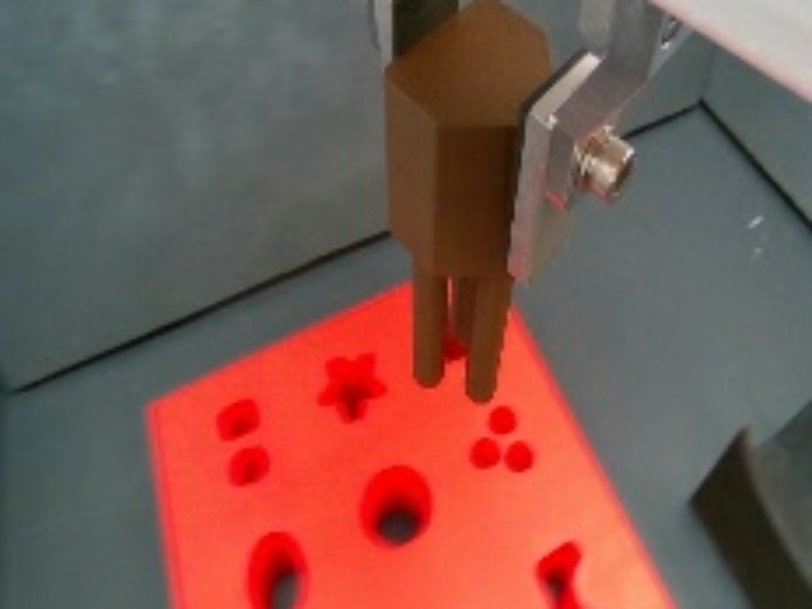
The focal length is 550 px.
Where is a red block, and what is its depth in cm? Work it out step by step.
Location: (358, 551)
Edge pixels: (170, 557), (614, 499)
Size in the image = sqrt((614 - 170)^2 + (557 - 499)^2) = 448 px
Physical size: about 24.2 cm
Distance from the camera = focal length * physical size / size in the image = 550 * 24.2 / 448 = 29.7 cm
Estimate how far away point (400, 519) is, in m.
0.339
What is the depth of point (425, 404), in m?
0.333
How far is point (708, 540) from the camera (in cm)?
34.8
